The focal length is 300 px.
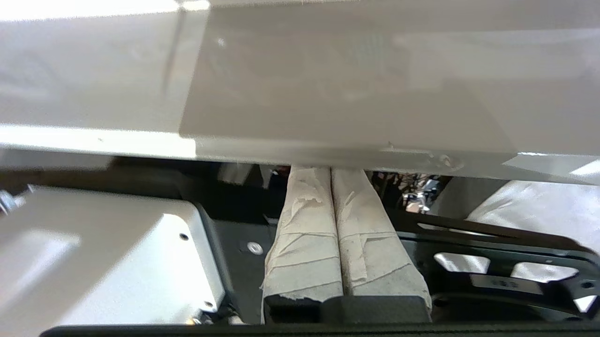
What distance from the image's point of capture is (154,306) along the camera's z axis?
0.253m

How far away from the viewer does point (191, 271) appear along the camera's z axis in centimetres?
28.2

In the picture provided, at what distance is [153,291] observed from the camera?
250 mm

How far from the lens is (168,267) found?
0.260 meters

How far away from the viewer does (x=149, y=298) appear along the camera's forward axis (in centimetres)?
24.6

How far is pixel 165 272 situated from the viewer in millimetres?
259

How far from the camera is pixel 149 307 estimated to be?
9.74 inches
